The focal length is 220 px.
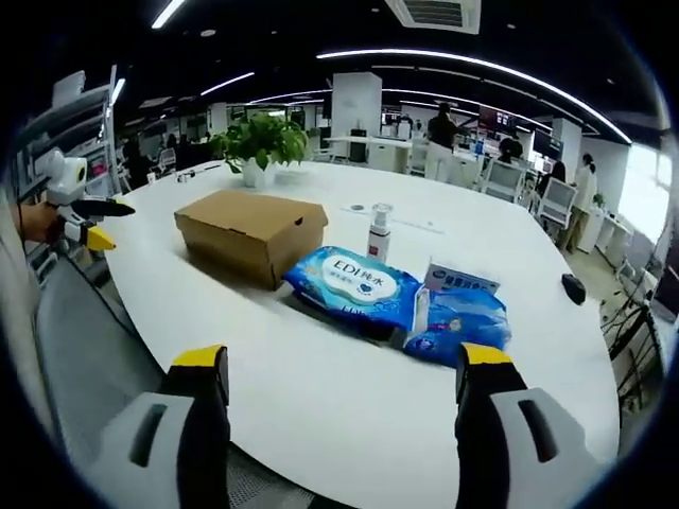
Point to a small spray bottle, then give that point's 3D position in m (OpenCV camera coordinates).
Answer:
(379, 233), at (0.057, -0.025, 0.332)

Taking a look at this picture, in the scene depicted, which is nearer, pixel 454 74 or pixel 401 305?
pixel 401 305

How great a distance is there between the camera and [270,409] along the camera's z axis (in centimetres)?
18.0

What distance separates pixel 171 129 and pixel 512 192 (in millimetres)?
7540

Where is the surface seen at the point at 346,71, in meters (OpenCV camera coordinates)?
(0.141, -4.657, 4.448)

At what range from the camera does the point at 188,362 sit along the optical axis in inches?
2.98

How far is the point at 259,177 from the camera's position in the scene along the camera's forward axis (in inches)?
31.52

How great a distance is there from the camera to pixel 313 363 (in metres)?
0.236

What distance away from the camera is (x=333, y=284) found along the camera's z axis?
29.2 cm

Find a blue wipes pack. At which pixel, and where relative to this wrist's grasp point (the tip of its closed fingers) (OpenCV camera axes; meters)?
(355, 286), offset (0.008, -0.007, 0.165)

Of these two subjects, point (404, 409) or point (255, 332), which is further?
point (255, 332)

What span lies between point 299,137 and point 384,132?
521.5 cm

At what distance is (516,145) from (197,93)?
7.048 meters

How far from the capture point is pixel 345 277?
0.306m

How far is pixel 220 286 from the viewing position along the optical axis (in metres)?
0.336

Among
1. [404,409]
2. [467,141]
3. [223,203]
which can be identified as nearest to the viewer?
[404,409]

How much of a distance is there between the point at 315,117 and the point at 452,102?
3.809 m

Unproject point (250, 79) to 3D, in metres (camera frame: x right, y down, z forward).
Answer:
(-2.378, -4.534, 4.258)

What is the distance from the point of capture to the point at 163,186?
3.358ft
